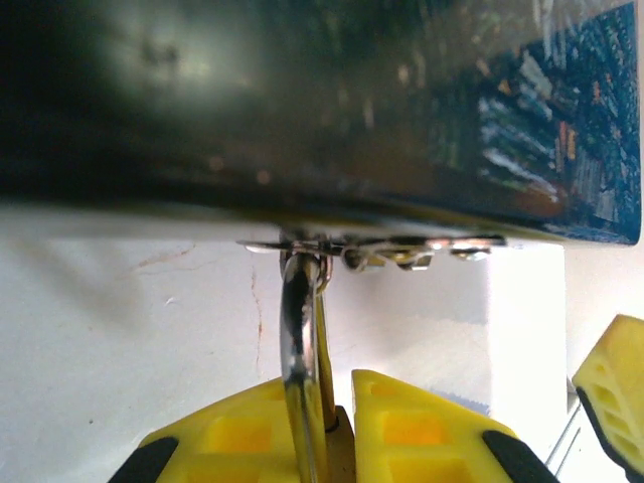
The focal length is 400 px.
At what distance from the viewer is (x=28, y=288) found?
82mm

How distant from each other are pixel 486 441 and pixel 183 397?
0.262 feet

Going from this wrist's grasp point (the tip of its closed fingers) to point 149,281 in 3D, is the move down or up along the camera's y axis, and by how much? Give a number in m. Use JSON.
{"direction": "up", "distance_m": 0.025}

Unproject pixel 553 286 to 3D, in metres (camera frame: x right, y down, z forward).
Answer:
(0.249, 0.049, 0.423)

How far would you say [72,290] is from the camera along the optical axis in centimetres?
8.8

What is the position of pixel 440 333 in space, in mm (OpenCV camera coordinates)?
(66, 52, 222)

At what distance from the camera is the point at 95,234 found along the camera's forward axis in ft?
0.300

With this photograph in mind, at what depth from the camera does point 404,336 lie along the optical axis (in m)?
0.193

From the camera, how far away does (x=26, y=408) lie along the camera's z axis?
0.082 m

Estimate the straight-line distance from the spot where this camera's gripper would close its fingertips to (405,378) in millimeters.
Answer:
112

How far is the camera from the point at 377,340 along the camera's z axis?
0.176 metres

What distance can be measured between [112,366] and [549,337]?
43.4cm

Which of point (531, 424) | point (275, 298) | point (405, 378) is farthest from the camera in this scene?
point (531, 424)

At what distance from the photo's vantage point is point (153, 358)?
102 mm

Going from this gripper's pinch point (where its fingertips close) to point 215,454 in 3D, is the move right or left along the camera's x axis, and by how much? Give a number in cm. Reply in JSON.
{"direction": "left", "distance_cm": 1.8}

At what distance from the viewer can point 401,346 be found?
191 mm

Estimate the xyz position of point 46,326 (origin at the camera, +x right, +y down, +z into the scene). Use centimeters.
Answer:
(-5.9, 1.8, 8.4)

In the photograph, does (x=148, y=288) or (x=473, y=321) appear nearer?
(x=148, y=288)

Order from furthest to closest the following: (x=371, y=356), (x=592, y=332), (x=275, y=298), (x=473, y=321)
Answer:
(x=592, y=332) → (x=473, y=321) → (x=371, y=356) → (x=275, y=298)

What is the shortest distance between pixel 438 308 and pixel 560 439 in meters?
0.362

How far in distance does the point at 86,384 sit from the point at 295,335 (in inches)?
2.40

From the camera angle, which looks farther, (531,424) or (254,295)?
(531,424)

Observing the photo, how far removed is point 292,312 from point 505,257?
0.933 feet

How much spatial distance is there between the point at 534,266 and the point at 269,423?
14.23 inches

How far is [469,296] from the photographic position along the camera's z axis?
25.2cm

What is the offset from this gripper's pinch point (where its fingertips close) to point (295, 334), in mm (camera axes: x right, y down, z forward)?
(-6, -20, -33)
